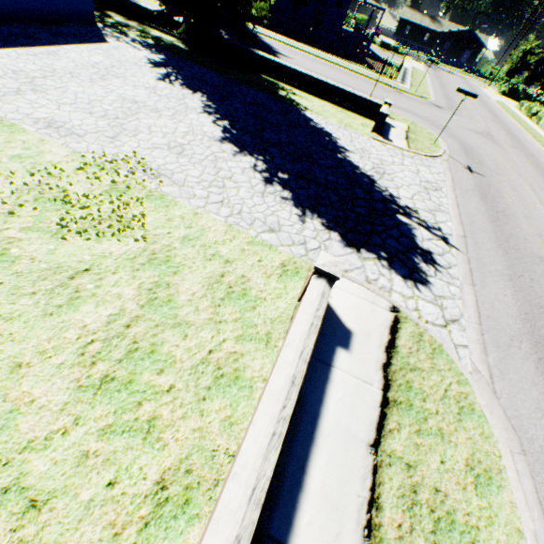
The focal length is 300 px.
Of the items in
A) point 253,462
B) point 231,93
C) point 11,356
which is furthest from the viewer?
point 231,93

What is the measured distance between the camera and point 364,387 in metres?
4.53

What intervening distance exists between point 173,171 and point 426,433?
730cm

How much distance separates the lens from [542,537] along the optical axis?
154 inches

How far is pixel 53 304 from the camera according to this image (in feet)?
13.7

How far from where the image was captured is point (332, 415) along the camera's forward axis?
410cm

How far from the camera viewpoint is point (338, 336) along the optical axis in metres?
5.07

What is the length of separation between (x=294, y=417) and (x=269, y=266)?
284 centimetres

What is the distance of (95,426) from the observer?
11.0ft

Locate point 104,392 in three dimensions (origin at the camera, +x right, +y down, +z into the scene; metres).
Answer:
(-2.02, 1.45, 3.62)

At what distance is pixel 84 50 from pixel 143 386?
45.5 feet

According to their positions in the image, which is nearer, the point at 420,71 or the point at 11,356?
the point at 11,356

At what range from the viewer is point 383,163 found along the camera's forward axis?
1163 cm

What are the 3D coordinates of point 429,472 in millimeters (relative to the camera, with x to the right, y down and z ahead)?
(2031, 2589, 3946)

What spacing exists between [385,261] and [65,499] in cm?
667

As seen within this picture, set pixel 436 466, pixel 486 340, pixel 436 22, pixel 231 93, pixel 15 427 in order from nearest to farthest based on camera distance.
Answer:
pixel 15 427 → pixel 436 466 → pixel 486 340 → pixel 231 93 → pixel 436 22

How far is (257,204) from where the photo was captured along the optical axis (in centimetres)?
735

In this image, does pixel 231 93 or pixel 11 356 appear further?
pixel 231 93

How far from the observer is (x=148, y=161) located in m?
7.32

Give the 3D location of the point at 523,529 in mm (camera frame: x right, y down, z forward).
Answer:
(3109, 3179, 3792)

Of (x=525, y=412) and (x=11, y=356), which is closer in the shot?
(x=11, y=356)

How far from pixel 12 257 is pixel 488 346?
8557 mm

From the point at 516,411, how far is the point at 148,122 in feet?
35.8
